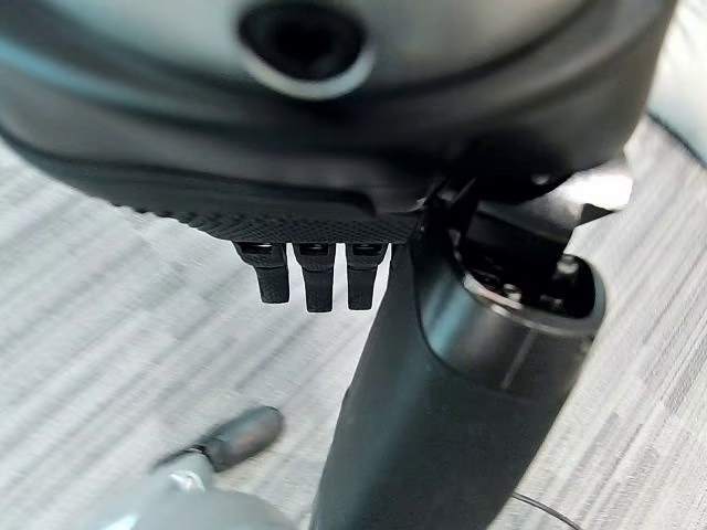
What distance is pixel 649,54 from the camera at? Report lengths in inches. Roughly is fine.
2
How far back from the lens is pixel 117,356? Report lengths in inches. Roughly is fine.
21
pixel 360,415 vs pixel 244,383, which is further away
pixel 244,383
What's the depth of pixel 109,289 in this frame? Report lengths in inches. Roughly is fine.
22
